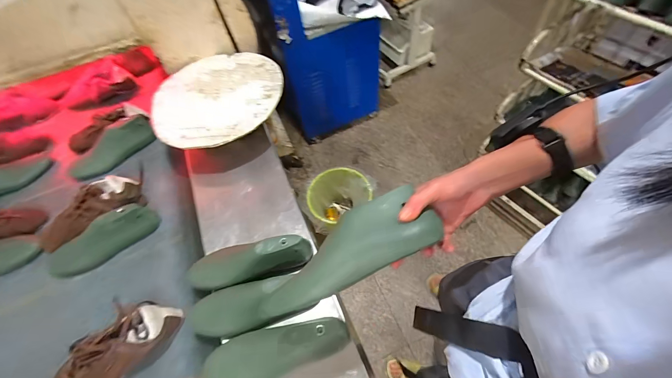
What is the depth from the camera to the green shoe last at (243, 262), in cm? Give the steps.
Edges: (188, 276), (311, 246)
Actual span parallel to the image plane ≈ 26.7 cm
Span in the image = √((311 - 188)² + (276 - 246)²) = 127 px
Focal length ≈ 290 px
Depth = focal length × actual span / span in the image = 290 × 26.7 / 127 = 61.0 cm
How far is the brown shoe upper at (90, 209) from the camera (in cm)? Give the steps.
Edges: (40, 234), (141, 183)
Actual span parallel to the image plane ≈ 29.8 cm
Span in the image = √((141 - 40)² + (234 - 183)²) = 113 px
Depth = focal length × actual span / span in the image = 290 × 29.8 / 113 = 76.5 cm
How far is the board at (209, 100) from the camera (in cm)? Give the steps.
Edges: (151, 124), (283, 75)
Actual span parallel to the image plane ≈ 39.2 cm
Span in the image = √((283 - 151)² + (124 - 75)²) = 141 px
Depth = focal length × actual span / span in the image = 290 × 39.2 / 141 = 80.6 cm
